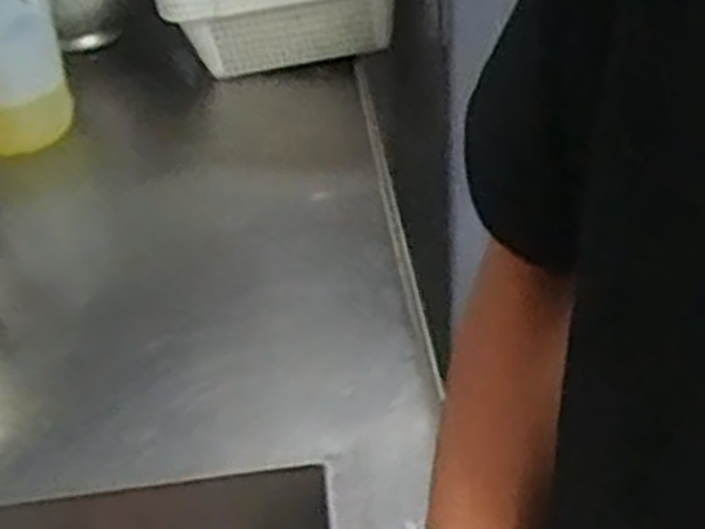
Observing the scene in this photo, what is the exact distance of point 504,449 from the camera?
0.443 metres

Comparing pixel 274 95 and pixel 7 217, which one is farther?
pixel 274 95

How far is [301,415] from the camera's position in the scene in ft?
2.872

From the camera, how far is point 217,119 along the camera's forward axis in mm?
1336

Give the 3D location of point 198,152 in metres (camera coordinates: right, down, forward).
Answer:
(-0.233, -0.172, 1.500)

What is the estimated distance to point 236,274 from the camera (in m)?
1.084

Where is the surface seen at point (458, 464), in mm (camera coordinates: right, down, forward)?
(50, 94, 452)

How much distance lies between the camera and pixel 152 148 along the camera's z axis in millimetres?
1430

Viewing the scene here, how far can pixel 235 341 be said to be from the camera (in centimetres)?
97.9

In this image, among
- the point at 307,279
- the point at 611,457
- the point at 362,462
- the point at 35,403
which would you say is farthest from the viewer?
the point at 307,279

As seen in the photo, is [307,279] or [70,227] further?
[70,227]

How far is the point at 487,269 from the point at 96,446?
0.491m

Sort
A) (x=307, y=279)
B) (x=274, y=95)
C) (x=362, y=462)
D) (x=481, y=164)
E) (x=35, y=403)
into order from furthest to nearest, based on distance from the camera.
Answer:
1. (x=274, y=95)
2. (x=307, y=279)
3. (x=35, y=403)
4. (x=362, y=462)
5. (x=481, y=164)

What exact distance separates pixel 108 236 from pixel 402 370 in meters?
0.584

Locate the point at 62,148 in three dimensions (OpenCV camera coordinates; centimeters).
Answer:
(-36.7, -14.9, 127.0)

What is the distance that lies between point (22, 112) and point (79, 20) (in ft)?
0.604

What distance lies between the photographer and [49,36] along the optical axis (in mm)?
1227

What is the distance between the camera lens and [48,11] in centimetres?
121.2

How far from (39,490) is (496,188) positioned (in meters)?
0.554

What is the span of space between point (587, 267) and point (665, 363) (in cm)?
4.8

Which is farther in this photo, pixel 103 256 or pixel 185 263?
pixel 103 256

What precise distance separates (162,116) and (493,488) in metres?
1.112

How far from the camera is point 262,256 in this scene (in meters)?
1.105
